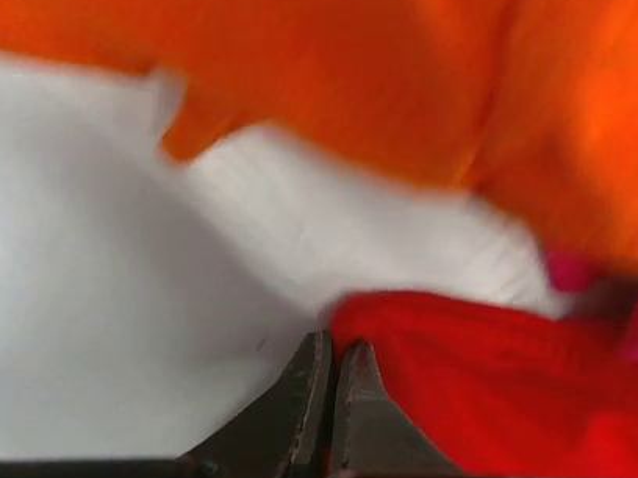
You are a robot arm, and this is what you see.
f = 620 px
Along the camera's viewing axis, pixel column 249, row 250 is 142 millimeters out.
When pixel column 563, row 416 and pixel column 63, row 97 are compared by camera distance, the farther is pixel column 563, row 416.
The z-distance from the camera to pixel column 563, row 433 is 164 millimeters.
Looking at pixel column 394, row 164 and pixel column 94, row 158, the one further back is pixel column 94, row 158.
Judging by eye, pixel column 612, row 103 is 69 millimeters from the camera.
